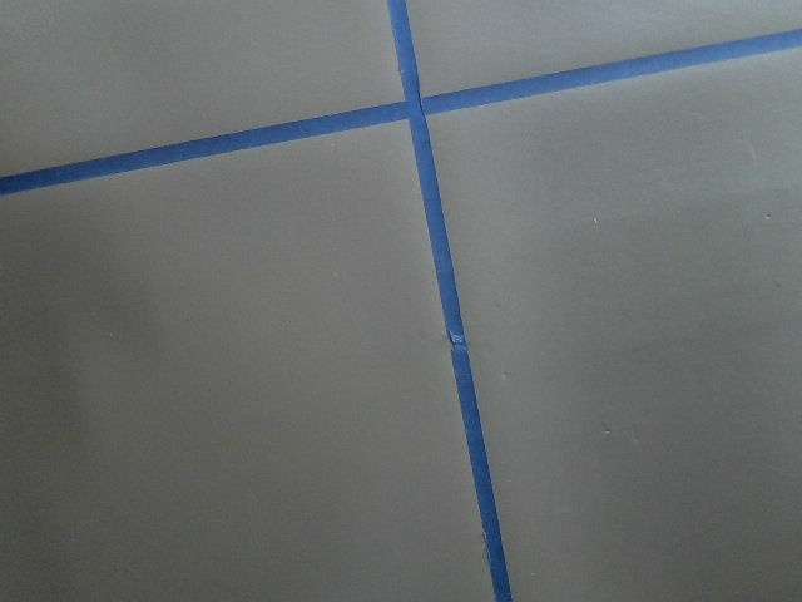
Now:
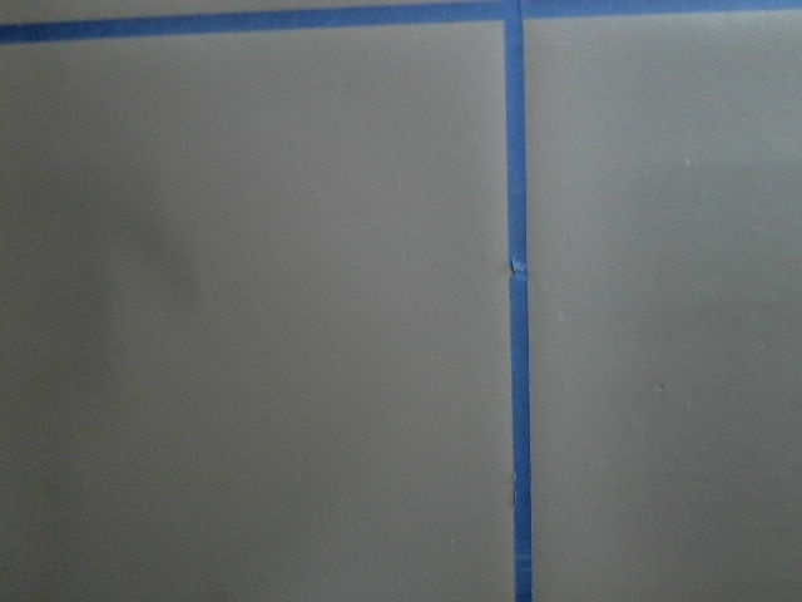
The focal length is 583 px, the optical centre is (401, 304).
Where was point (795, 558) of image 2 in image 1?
[761, 573]
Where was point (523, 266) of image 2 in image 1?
[461, 337]
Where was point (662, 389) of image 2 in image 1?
[608, 431]
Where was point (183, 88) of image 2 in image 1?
[125, 220]
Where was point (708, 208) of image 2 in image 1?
[622, 260]
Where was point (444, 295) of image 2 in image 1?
[392, 374]
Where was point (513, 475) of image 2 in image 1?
[483, 534]
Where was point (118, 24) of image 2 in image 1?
[58, 171]
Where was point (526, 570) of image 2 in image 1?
out of view
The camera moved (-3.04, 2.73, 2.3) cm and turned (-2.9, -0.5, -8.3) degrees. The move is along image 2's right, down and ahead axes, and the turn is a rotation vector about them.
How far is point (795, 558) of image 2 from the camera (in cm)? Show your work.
In image 1: (761, 573)
Lens distortion: small
Corrected for the turn = (761, 573) rotated by (2.9, 0.5, 8.3) degrees = (720, 587)
Disparity in x = 720 − 795 = -75 px
Pixels from centre = 720 − 401 = 319 px
Depth = (focal length × move right − pixels from centre × move ahead) ÷ disparity = (583 × (-3.04) − 319 × 2.3) ÷ (-75) = (-1772.32 − 733.7) ÷ (-75) = -2506.02 ÷ (-75) = 33.4 cm
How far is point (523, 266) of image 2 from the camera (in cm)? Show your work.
In image 1: (461, 337)
Lens distortion: small
Corrected for the turn = (461, 337) rotated by (2.9, 0.5, 8.3) degrees = (463, 316)
Disparity in x = 463 − 523 = -60 px
Pixels from centre = 463 − 401 = 62 px
Depth = (focal length × move right − pixels from centre × move ahead) ÷ disparity = (583 × (-3.04) − 62 × 2.3) ÷ (-60) = (-1772.32 − 142.6) ÷ (-60) = -1914.92 ÷ (-60) = 31.9 cm
